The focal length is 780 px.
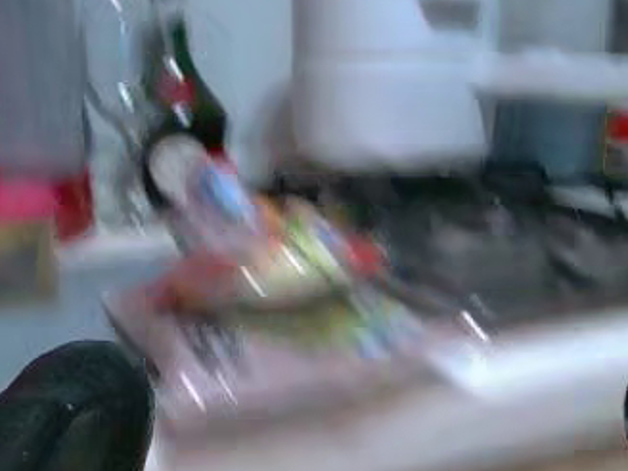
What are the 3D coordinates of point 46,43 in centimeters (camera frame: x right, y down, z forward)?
(-19.6, -14.1, 58.8)

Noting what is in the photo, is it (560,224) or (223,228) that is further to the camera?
(560,224)

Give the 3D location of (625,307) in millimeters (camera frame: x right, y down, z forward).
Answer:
(171, 40, 420)

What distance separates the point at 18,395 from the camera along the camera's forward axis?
0.08m

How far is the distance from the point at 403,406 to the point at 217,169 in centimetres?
14.5

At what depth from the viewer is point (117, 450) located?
0.09 m

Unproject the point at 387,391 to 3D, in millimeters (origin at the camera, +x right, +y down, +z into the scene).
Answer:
(32, 67, 329)

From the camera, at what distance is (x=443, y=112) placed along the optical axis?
64.9 cm

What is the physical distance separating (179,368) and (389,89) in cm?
40.2

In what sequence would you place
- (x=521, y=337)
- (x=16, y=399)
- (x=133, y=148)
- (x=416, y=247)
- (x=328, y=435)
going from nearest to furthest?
(x=16, y=399), (x=328, y=435), (x=521, y=337), (x=416, y=247), (x=133, y=148)

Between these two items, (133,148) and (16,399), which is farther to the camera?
(133,148)

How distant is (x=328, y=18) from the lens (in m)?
0.65

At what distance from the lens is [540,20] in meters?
0.77

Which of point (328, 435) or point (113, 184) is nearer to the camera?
point (328, 435)

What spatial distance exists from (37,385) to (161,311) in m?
0.25

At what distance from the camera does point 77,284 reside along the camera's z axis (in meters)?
0.48

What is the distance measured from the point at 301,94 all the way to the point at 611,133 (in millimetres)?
325

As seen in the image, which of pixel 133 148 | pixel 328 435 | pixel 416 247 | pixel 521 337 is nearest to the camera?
pixel 328 435

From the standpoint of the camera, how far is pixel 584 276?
0.45 metres

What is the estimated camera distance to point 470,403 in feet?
1.11

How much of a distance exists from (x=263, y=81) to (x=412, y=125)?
254mm

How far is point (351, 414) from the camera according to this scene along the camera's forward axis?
31.6cm

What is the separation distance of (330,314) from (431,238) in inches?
8.26
